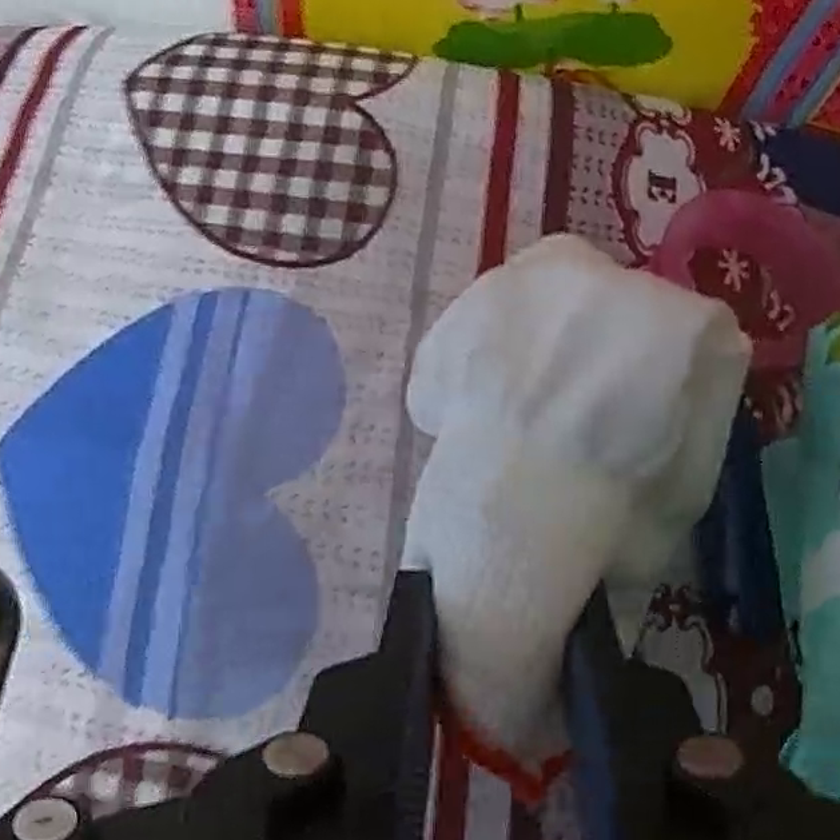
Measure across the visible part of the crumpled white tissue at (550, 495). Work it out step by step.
Actual size: about 4.9 cm
Endpoints: (408, 414), (668, 563)
Size in the image = sqrt((668 - 408)^2 + (563 - 414)^2) = 300 px
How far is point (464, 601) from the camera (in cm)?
11.2
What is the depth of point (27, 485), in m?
0.142
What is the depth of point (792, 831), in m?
0.067
